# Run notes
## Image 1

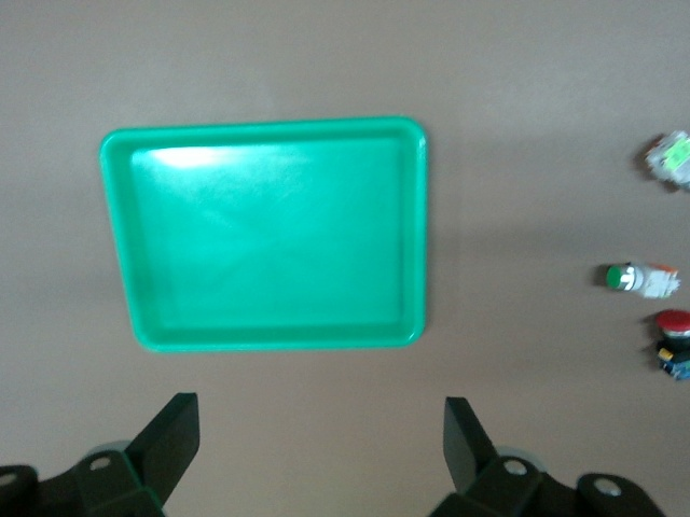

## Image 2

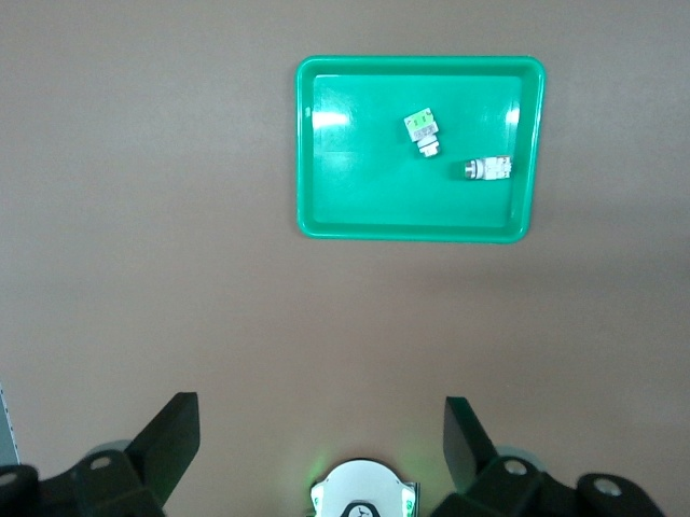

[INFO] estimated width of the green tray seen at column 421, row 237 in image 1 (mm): 339
